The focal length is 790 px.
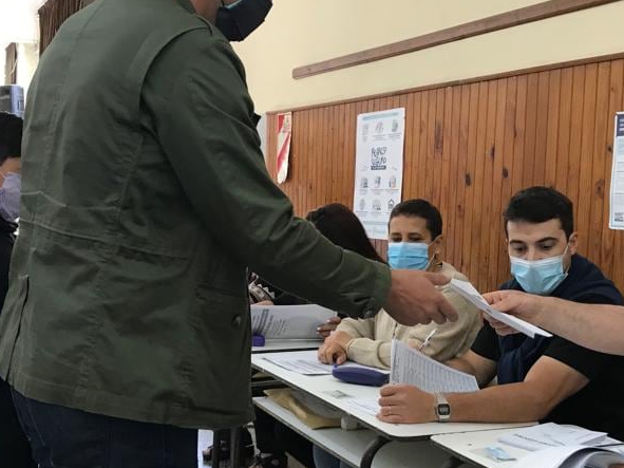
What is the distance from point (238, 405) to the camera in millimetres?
1160

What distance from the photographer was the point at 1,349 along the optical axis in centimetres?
123

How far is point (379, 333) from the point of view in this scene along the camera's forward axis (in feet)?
8.96

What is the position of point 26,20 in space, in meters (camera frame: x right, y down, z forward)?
(-3.75, -2.80, 10.47)

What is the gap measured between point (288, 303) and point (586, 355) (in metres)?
1.73

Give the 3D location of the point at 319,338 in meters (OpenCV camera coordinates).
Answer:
(0.03, 0.40, 3.00)

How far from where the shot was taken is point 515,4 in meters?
3.15

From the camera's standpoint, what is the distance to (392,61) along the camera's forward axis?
3.94 m

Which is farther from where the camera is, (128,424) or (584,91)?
(584,91)

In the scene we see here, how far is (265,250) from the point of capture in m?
1.09

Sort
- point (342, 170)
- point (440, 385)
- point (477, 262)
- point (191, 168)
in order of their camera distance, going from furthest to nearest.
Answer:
point (342, 170) → point (477, 262) → point (440, 385) → point (191, 168)

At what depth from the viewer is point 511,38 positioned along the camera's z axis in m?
3.16

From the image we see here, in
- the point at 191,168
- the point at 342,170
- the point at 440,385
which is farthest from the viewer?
the point at 342,170

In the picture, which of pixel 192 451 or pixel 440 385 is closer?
pixel 192 451

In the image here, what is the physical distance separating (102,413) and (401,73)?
306cm

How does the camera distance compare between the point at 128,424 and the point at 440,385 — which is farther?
the point at 440,385

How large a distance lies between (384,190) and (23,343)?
2988 millimetres

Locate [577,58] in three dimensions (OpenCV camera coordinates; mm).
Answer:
(930, -612, 2845)

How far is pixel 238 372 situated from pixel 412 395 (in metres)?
0.69

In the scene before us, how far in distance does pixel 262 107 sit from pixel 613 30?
9.75 feet

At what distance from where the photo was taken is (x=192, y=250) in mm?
1108

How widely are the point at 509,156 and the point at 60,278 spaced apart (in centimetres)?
237

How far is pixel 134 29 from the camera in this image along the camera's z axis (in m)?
1.10
